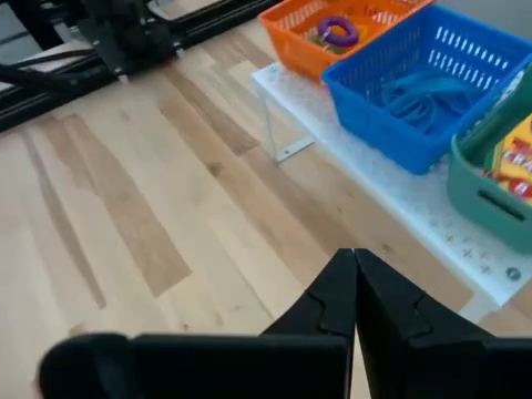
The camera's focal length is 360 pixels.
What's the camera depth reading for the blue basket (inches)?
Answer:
13.9 inches
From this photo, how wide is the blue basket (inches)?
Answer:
6.0 inches
